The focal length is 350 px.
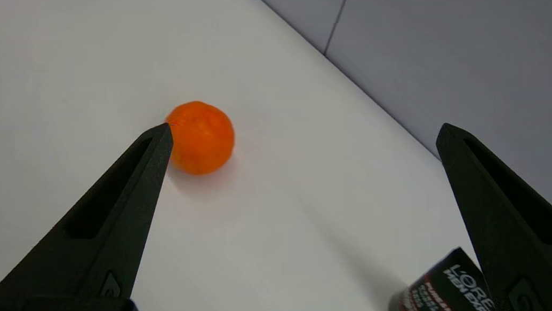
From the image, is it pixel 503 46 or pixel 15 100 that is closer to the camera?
pixel 503 46

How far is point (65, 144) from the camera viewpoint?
0.38 metres

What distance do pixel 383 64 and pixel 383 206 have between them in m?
0.18

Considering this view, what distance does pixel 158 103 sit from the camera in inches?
17.18

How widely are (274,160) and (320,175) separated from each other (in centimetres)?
5.9

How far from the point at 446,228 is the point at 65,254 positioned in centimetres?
42.5

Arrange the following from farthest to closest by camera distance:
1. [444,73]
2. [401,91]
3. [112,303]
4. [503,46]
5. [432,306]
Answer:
[401,91] > [444,73] > [503,46] > [432,306] > [112,303]

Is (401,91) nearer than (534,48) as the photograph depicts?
No

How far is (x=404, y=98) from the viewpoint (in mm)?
458

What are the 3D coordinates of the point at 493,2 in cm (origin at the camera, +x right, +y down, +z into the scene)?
(20.3, -14.3, 31.9)

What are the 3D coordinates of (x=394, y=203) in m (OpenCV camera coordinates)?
(0.143, 0.058, 0.419)

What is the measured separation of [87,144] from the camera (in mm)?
388

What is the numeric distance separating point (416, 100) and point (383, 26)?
0.10 meters

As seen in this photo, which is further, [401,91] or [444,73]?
[401,91]

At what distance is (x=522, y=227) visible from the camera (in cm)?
8.2

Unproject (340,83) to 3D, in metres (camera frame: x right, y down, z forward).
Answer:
(0.097, -0.110, 0.520)

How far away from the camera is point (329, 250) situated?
371 mm

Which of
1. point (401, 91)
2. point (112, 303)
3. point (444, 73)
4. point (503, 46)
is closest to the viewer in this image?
point (112, 303)

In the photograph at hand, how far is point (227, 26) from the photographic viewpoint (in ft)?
1.79

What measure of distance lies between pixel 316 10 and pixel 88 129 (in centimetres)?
34.3

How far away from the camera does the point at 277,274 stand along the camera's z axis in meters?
0.35

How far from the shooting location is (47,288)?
0.217ft

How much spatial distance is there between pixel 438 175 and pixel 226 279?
30.2 cm
